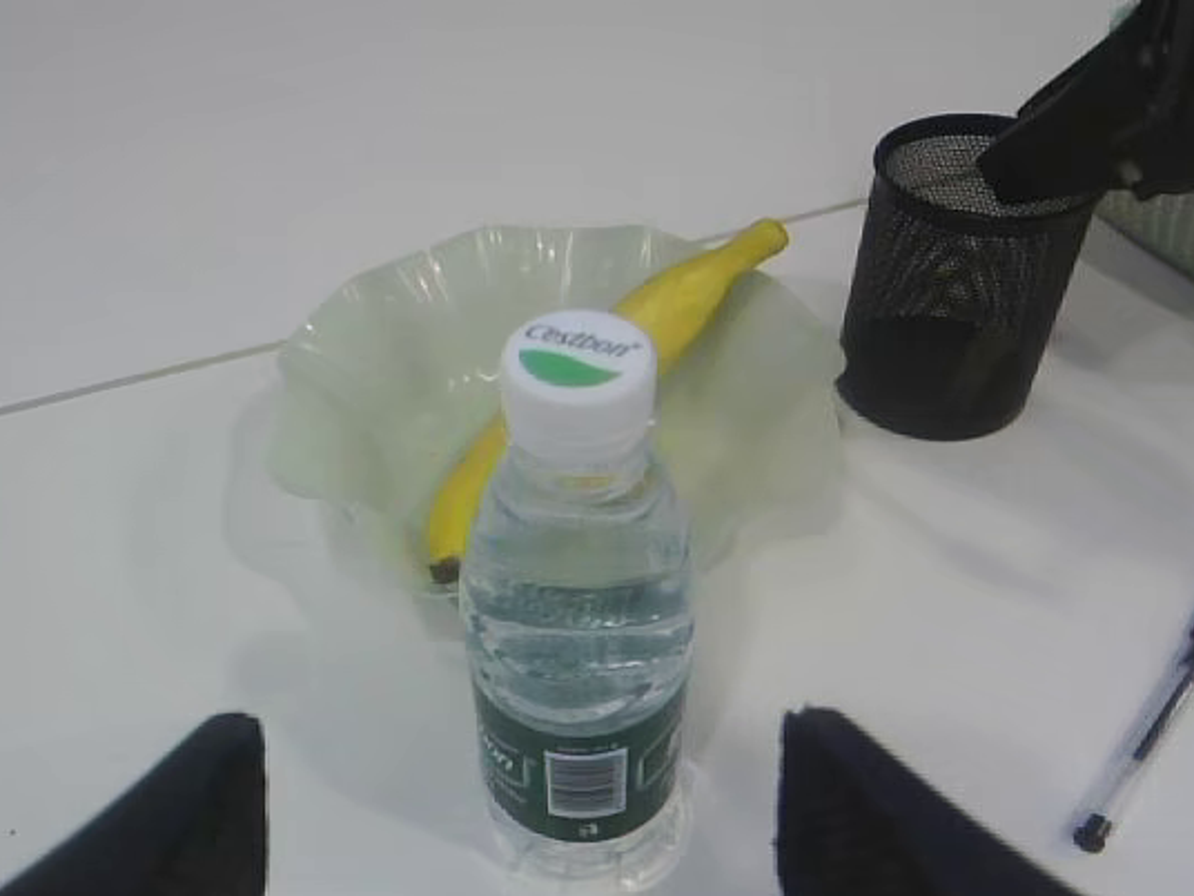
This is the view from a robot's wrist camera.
Prompt: Give me the width of the bottle, please. [centimetres]
Response: Width-wise, the bottle comes in at 5.5 cm.

Prompt: how far away is the banana from the camera in this shot
[centimetres]
Response: The estimated depth of the banana from the camera is 44.0 cm.

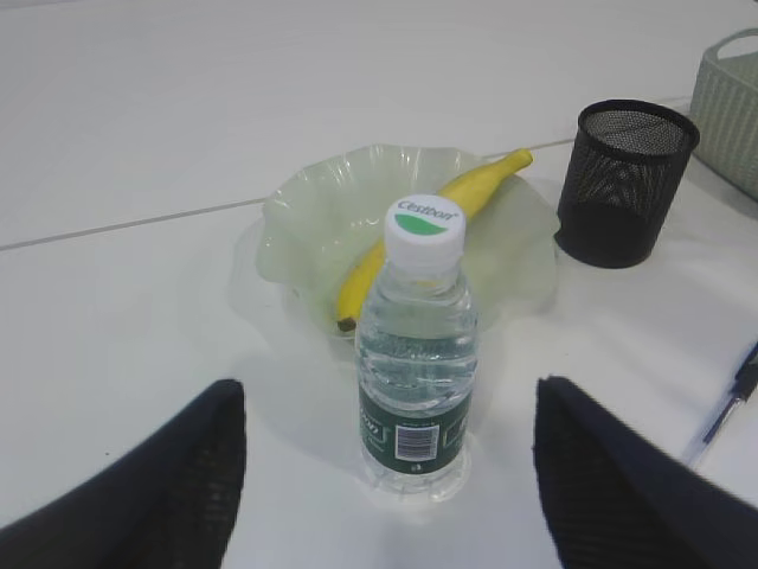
Prompt: how far away is the bottle from the camera in this shot
[centimetres]
Response: The estimated depth of the bottle from the camera is 24.6 cm.

